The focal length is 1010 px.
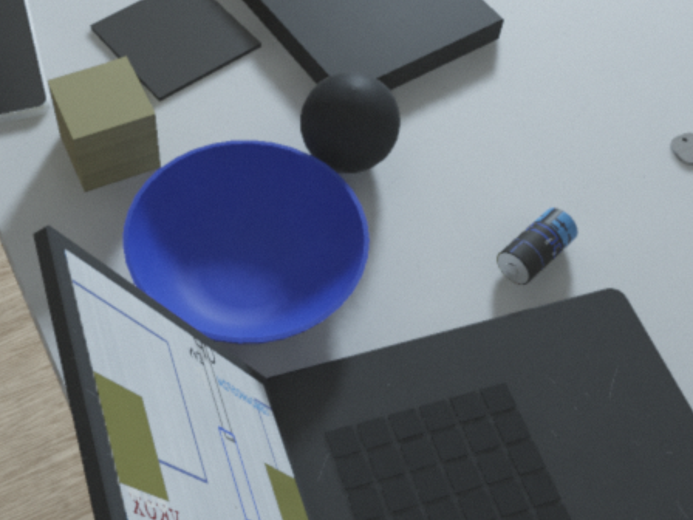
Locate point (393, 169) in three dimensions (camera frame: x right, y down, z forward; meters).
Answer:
(0.032, -0.062, 0.695)

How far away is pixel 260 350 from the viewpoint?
60.8 centimetres

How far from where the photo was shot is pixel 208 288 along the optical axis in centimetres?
62.4

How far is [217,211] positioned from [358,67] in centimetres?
15.3

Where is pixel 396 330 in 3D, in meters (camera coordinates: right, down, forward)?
(0.031, 0.043, 0.625)

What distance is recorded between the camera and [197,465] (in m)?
0.43

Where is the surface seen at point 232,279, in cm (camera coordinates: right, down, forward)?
(-7.1, 1.2, 63.0)

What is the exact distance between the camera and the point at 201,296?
2.036 ft

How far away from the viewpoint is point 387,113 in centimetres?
64.7

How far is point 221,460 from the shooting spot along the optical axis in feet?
1.50

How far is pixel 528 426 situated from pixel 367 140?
20.2 cm

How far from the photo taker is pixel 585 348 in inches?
24.23

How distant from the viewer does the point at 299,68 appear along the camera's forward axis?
74.0 cm

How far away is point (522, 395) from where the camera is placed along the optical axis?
594 millimetres
